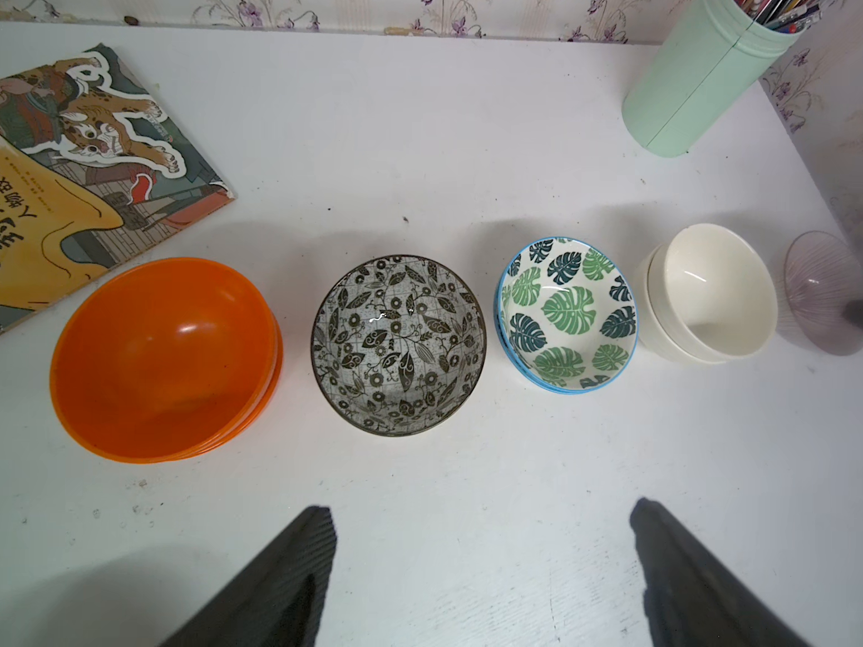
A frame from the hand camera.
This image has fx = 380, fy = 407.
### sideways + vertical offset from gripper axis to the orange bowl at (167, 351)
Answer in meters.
Left by 0.215m and down by 0.051m.

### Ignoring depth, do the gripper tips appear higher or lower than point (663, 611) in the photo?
Higher.

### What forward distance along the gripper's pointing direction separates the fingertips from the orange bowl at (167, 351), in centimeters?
15.2cm.

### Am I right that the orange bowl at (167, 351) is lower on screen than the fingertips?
No.

